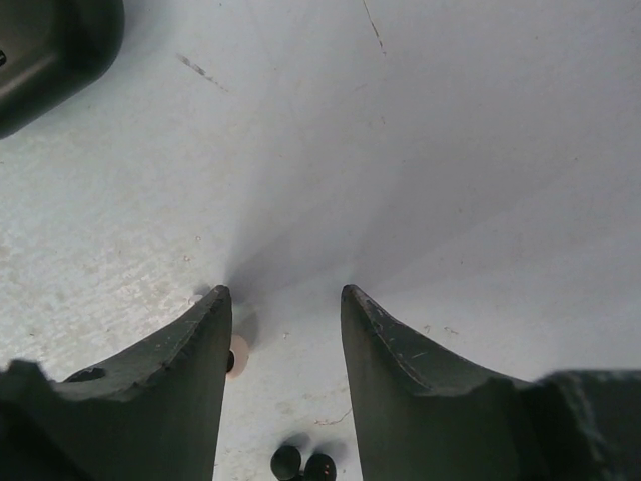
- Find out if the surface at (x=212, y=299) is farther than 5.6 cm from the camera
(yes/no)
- yes
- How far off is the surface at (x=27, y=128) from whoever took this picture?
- approximately 12.3 cm
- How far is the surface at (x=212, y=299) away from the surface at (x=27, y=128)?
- approximately 7.7 cm
